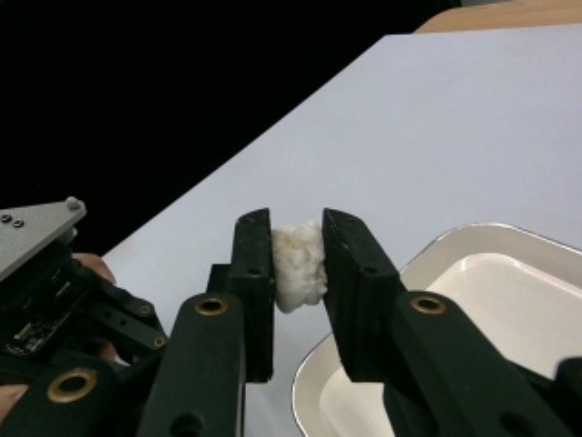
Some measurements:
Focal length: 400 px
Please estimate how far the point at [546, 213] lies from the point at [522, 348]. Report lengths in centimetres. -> Roughly 8.7 cm.
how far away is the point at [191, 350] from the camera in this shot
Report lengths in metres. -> It's about 0.059 m away.
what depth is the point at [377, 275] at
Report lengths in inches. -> The camera is 3.0 in from the point at [377, 275].
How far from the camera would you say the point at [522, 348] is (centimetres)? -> Around 18.6 cm.
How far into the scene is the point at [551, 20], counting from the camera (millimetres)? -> The point at [551, 20] sits about 408 mm away.
